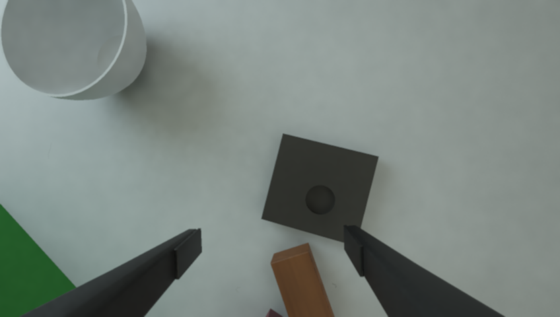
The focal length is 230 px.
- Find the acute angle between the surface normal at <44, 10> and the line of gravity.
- 72 degrees
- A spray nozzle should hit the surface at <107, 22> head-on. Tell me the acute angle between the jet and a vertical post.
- 46 degrees
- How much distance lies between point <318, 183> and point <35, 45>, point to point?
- 8.4 in
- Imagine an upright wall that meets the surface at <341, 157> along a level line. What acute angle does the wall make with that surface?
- 90 degrees
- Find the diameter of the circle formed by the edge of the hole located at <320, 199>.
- 0.8 in
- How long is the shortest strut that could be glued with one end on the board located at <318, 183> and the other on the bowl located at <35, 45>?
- 4.1 in
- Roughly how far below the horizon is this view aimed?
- 84 degrees
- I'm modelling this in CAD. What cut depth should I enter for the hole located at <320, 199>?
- 0.2 in
